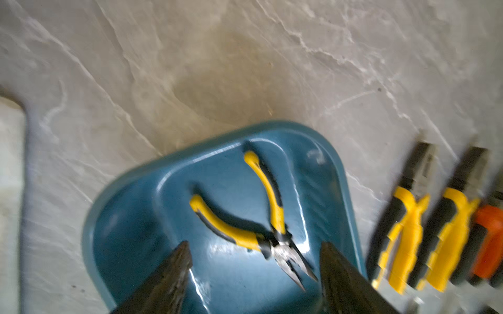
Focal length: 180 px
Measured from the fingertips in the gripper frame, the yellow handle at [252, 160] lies 0 mm left, 9 mm up and 77 mm forward.
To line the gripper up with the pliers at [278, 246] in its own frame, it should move 27 mm right and 78 mm down.
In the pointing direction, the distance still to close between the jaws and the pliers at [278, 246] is 60 mm.
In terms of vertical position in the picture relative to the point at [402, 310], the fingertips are further up.
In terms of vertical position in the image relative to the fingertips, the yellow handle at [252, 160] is further up.
